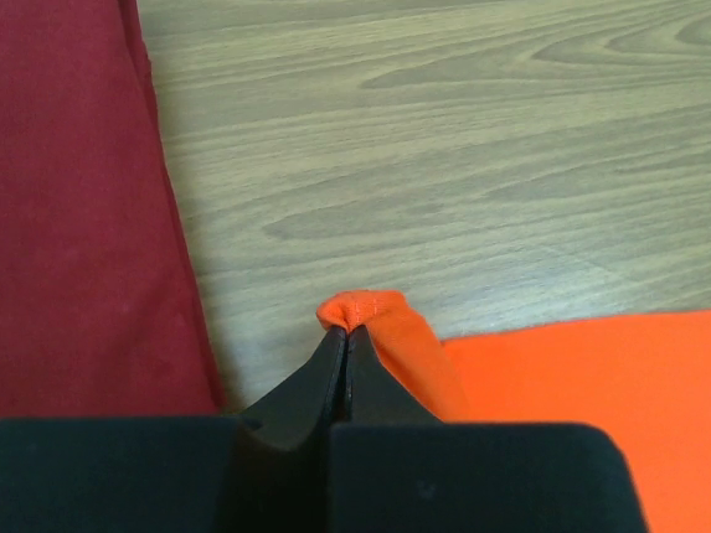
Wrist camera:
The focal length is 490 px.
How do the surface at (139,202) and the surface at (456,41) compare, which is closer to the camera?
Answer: The surface at (139,202).
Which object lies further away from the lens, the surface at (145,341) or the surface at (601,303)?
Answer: The surface at (601,303).
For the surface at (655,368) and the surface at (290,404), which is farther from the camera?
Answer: The surface at (655,368).
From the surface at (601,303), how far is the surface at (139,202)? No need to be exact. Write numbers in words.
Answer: Twenty-two centimetres.
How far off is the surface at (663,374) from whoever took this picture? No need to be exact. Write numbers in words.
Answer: Twenty-three centimetres.
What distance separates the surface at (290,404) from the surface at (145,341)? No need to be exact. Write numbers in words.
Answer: Twelve centimetres.
